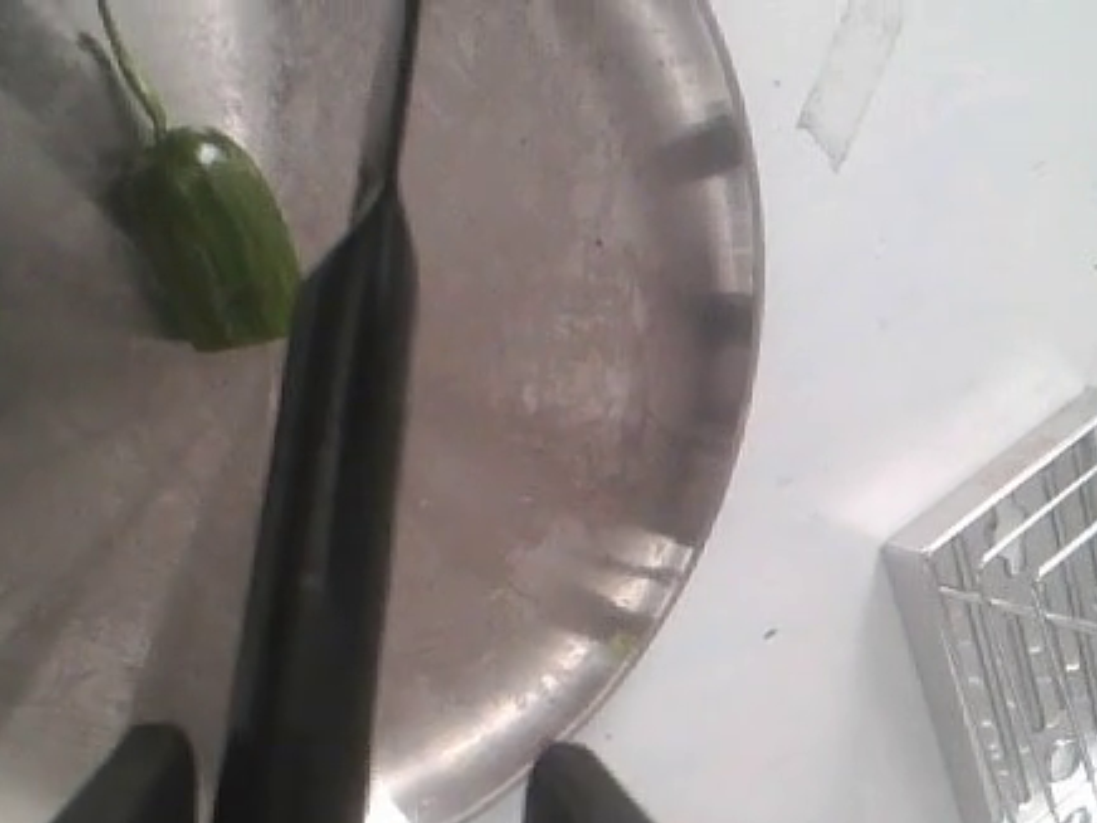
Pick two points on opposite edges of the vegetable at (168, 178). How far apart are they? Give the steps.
Real size ≈ 3.0 cm
Edge pixels: (115, 203), (238, 146)
Apparent size = √((238 - 115)² + (203 - 146)²) = 136 px
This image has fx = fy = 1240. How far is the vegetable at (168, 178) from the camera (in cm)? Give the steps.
Depth = focal length · real size / apparent size = 1240 · 3.0 / 136 = 27.4 cm
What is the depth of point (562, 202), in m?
0.31
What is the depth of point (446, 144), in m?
0.29
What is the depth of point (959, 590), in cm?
39.0
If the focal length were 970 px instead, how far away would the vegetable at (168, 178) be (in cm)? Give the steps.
Depth = focal length · real size / apparent size = 970 · 3.0 / 136 = 21.4 cm
